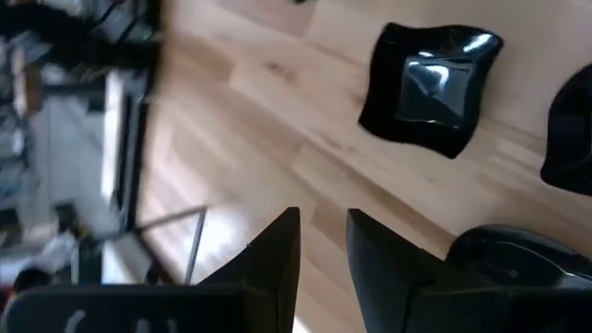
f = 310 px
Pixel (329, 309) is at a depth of 14.0 inches.
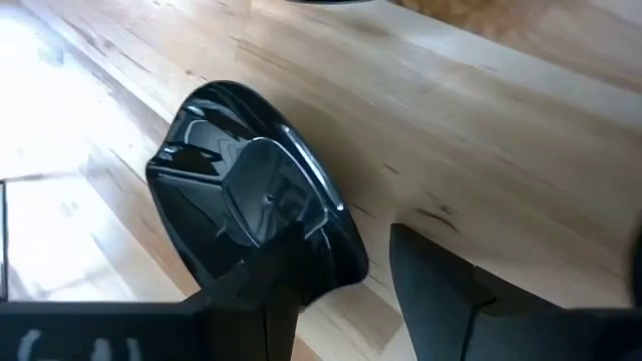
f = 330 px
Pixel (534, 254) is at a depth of 3.5 inches.
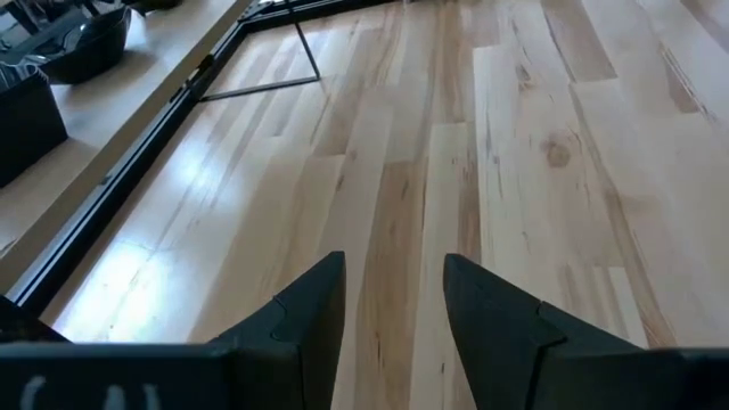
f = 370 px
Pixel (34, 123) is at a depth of 8.4 inches.
